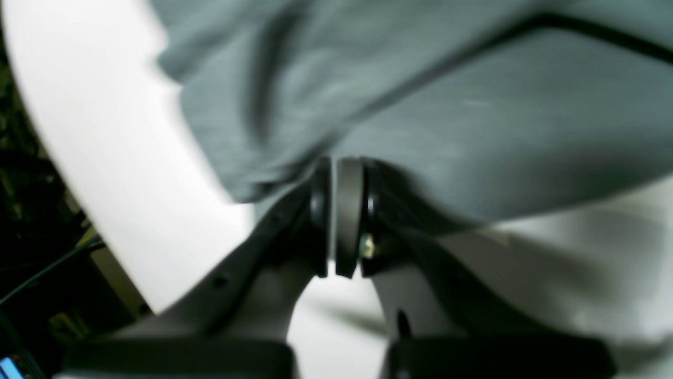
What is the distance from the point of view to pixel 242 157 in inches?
5.92

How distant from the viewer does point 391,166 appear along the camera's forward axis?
118mm

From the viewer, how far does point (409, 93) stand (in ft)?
0.350

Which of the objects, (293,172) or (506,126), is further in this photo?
(293,172)

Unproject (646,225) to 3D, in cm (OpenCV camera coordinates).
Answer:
(8.9, 1.0, 8.2)

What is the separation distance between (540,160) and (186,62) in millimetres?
162

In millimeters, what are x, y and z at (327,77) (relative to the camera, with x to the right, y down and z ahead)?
(-6, -47, 116)

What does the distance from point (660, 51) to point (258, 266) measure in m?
0.117

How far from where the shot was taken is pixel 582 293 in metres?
0.095

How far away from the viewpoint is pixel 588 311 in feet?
0.312

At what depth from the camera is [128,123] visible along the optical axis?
0.191 m

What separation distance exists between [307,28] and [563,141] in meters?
0.096

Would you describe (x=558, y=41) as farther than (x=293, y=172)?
No

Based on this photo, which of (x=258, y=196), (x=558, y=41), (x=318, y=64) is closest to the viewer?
(x=558, y=41)

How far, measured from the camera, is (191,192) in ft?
0.602

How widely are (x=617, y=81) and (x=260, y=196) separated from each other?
0.149 meters

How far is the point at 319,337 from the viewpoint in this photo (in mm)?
172

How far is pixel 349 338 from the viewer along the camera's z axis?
6.26 inches

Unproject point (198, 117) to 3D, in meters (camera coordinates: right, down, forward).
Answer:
(-0.078, -0.041, 0.154)

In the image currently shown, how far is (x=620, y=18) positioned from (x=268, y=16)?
111mm

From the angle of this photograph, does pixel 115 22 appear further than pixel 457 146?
Yes

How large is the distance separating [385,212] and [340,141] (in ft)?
0.163

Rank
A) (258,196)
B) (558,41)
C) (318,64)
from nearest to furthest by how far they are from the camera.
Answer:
1. (558,41)
2. (318,64)
3. (258,196)
